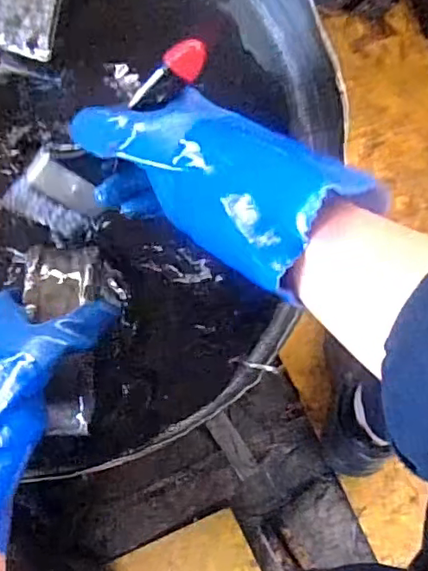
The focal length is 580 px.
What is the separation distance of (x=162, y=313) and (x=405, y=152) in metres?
0.522

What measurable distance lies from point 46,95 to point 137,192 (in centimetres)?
16.9

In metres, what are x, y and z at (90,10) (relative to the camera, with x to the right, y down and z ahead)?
(-0.124, -0.265, 0.591)

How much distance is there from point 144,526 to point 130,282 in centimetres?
40.9

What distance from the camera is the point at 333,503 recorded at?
0.782 metres

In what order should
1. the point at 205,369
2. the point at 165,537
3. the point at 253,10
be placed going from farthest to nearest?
the point at 165,537 > the point at 253,10 > the point at 205,369

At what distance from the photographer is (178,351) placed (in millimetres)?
519

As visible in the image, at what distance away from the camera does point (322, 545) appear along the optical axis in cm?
77.5

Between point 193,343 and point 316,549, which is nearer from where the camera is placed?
point 193,343

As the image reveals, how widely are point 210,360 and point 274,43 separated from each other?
29.7cm

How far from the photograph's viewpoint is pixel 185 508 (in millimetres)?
772

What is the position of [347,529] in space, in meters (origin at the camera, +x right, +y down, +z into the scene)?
(0.180, 0.335, 0.776)

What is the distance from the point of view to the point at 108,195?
1.478 feet

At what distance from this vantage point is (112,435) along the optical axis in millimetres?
501

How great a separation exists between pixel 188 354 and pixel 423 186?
1.675 feet

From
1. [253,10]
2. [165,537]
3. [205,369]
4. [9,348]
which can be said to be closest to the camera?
[9,348]

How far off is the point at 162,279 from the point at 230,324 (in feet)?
0.240

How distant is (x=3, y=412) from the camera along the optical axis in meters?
0.349

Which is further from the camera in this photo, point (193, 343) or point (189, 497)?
point (189, 497)

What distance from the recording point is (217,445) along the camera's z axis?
2.578 feet

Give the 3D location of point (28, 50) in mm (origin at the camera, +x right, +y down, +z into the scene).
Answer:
(-159, -198, 505)

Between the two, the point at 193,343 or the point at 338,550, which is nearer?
the point at 193,343

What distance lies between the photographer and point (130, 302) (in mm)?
518
